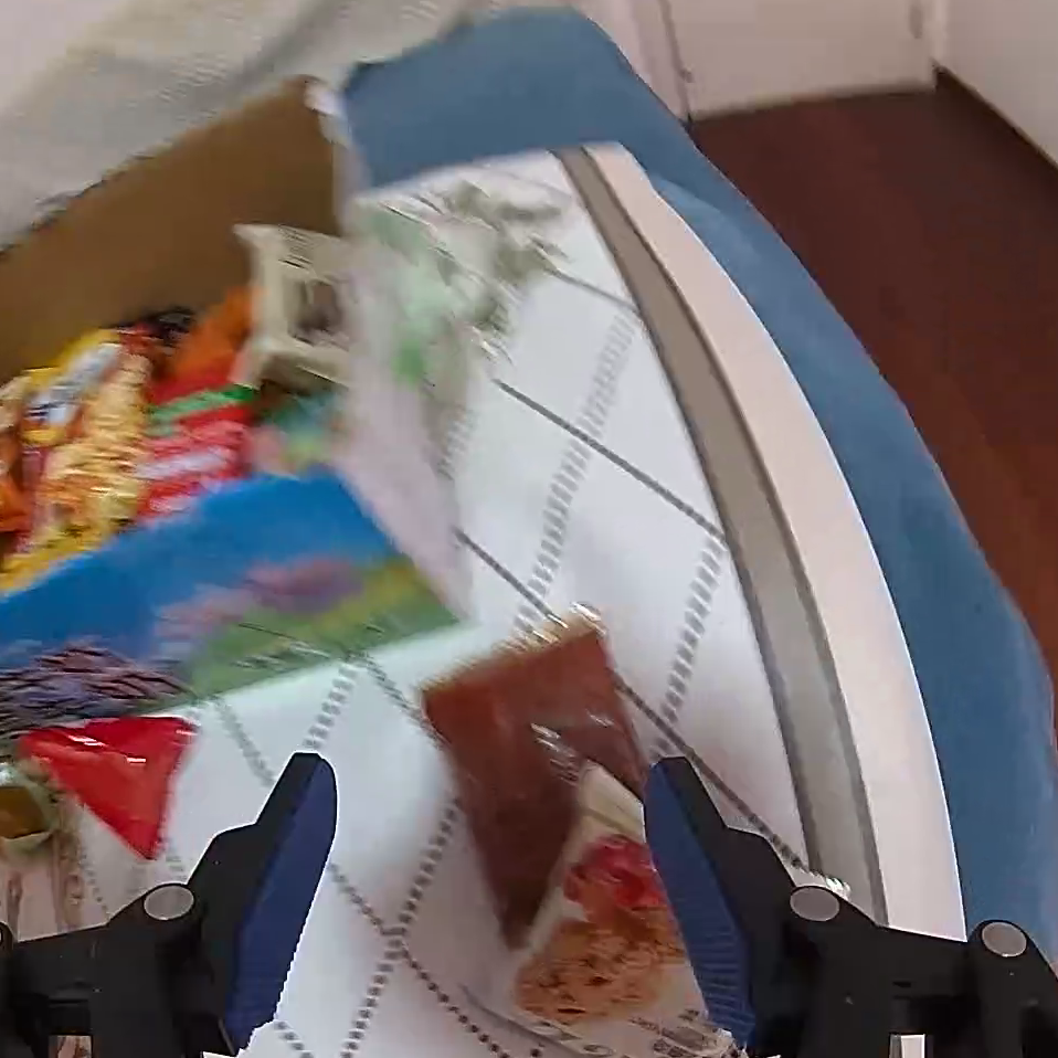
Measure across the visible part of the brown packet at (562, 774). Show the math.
Physical size ≈ 6.0 cm
Edge pixels: (461, 811), (640, 746)
Apparent size = √((640 - 461)² + (811 - 746)²) = 190 px
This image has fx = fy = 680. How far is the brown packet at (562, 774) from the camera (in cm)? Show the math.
Distance = focal length · physical size / apparent size = 680 · 6.0 / 190 = 21.5 cm
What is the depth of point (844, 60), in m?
1.225
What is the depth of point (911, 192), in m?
1.151
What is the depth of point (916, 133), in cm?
120.9
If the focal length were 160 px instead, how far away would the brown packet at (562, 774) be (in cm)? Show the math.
Distance = focal length · physical size / apparent size = 160 · 6.0 / 190 = 5.1 cm
